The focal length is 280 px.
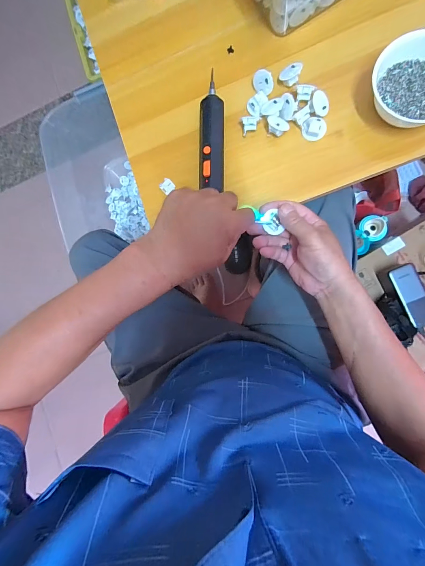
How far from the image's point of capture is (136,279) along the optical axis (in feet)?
0.903

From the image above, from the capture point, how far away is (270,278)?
1.621 feet

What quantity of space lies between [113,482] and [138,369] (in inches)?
11.41

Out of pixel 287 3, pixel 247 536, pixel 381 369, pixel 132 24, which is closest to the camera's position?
pixel 247 536

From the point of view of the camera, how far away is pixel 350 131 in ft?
1.319

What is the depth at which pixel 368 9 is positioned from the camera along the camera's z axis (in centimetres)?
44.1

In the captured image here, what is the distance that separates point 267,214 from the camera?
37.0cm

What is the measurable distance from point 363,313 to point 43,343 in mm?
342

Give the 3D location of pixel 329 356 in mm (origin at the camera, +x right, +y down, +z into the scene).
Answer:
(184, 115, 447)

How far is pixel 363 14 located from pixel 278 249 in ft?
1.342

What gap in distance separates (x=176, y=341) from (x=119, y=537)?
33.5cm

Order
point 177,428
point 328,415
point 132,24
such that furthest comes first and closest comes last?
1. point 132,24
2. point 328,415
3. point 177,428

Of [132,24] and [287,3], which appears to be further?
[132,24]

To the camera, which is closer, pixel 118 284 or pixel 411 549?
pixel 411 549

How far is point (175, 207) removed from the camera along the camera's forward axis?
0.921ft

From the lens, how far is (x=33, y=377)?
10.59 inches

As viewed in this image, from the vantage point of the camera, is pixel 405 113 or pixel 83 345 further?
pixel 405 113

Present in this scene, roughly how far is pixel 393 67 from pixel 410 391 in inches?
16.22

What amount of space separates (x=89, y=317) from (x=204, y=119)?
31.7 centimetres

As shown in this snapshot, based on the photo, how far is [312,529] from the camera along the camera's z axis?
181 millimetres

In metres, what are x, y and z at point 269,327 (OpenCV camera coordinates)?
(0.100, 0.079, 0.500)

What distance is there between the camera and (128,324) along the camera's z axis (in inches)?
19.60

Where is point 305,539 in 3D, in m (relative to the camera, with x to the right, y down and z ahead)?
(0.058, 0.159, 0.176)
